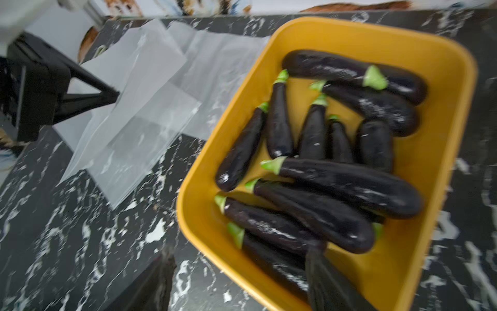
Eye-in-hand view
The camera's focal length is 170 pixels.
The depth of the dark eggplant @ (335,220) is 6.9 in.
Seen from the hand camera, aiming at the yellow tray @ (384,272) calls for a shift down.
Along where the gripper points, the separation between its tips and the yellow tray is 2.0 in.
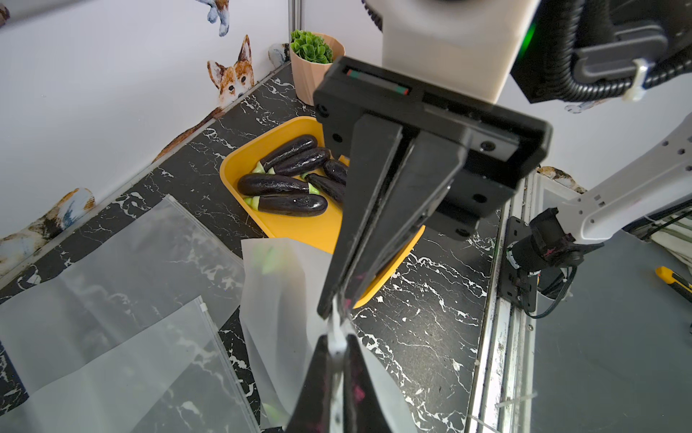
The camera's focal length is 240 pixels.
The depth of the yellow tray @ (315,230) is 18.6 in.
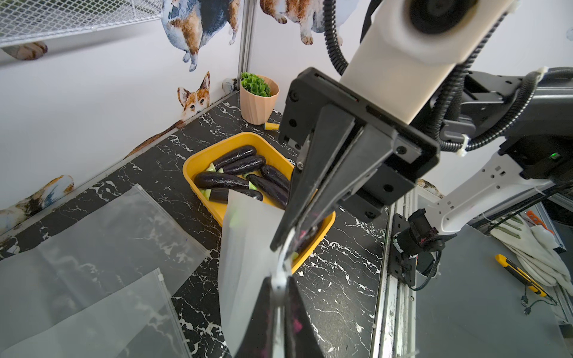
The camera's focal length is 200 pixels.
The depth of the black eggplant @ (207,179) is 19.8 in.
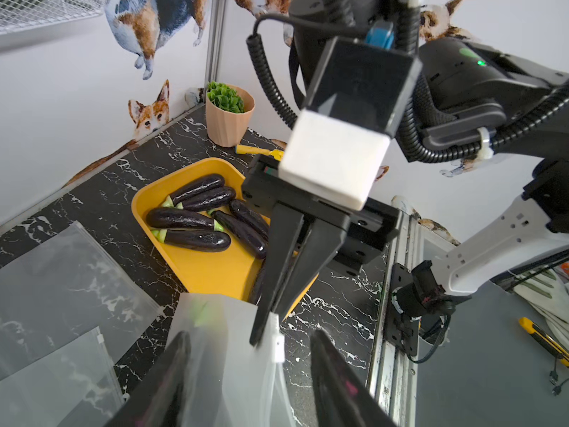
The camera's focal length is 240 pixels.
The depth of the yellow tray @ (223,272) is 19.1 in.
